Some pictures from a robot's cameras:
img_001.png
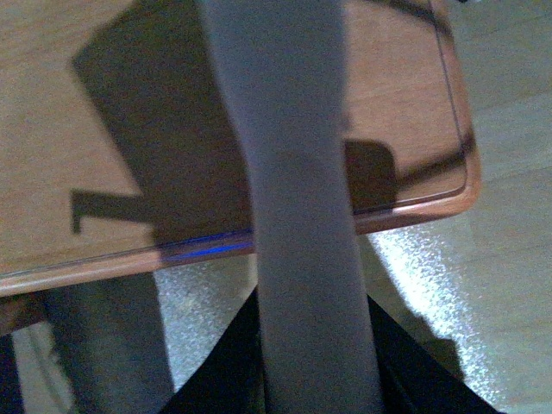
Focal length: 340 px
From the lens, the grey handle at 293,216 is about 73 millimetres away.
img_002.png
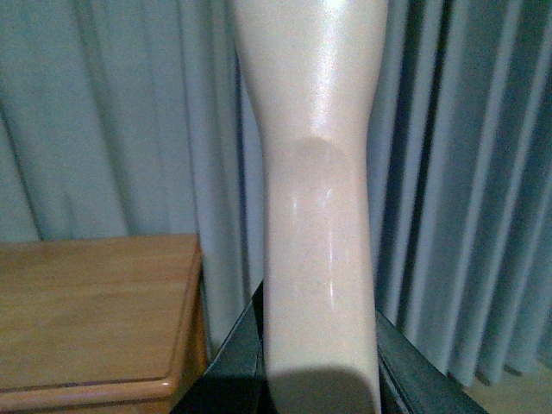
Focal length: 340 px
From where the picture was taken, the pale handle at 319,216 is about 73 millimetres away.
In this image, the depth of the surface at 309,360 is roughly 68 millimetres.
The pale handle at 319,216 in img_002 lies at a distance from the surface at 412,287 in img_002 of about 836 millimetres.
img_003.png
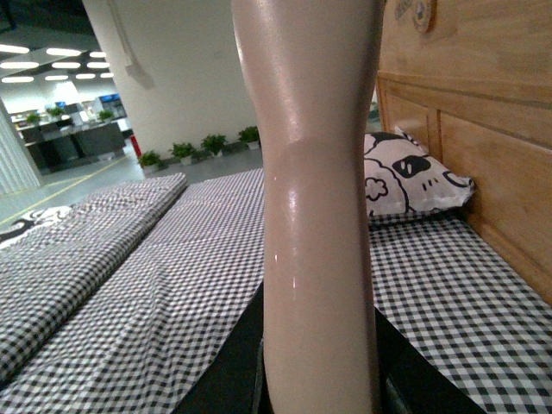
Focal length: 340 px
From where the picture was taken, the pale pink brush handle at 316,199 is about 73 millimetres away.
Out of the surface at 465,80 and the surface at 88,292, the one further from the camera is the surface at 88,292.
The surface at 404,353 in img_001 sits 68 millimetres from the camera.
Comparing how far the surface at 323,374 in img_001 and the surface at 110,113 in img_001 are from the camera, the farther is the surface at 110,113 in img_001.
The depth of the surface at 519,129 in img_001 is 574 millimetres.
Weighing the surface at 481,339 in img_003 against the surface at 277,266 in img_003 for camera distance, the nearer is the surface at 277,266 in img_003.
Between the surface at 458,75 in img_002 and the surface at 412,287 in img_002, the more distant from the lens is the surface at 412,287 in img_002.
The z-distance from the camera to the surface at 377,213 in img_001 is 136 millimetres.
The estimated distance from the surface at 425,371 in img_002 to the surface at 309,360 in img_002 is 23 millimetres.
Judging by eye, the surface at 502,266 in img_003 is 651 millimetres from the camera.
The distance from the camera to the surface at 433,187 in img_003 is 806 millimetres.
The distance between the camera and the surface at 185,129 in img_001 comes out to 154 millimetres.
